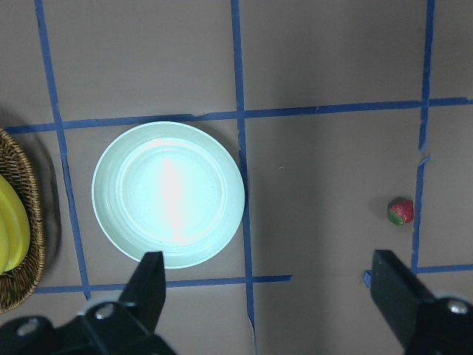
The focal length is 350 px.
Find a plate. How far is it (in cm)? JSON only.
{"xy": [168, 194], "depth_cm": 46.7}
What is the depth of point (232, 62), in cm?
43.6
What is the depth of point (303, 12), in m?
0.424
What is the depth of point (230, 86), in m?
0.443
